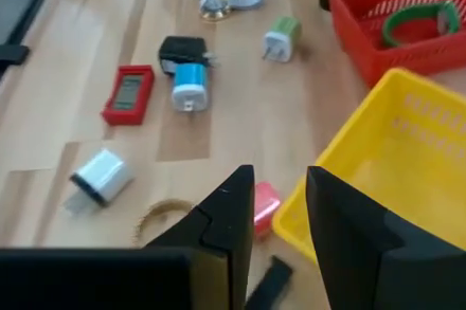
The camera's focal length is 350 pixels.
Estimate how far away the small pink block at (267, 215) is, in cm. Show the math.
Real span ~ 3.5 cm
Edge pixels: (267, 182), (267, 234)
Span in pixels = 234 - 182 = 52 px
Depth = focal length * real span / span in pixels = 350 * 3.5 / 52 = 23.6 cm
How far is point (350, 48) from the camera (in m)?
0.332
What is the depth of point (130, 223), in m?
0.261
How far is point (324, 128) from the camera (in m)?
0.297
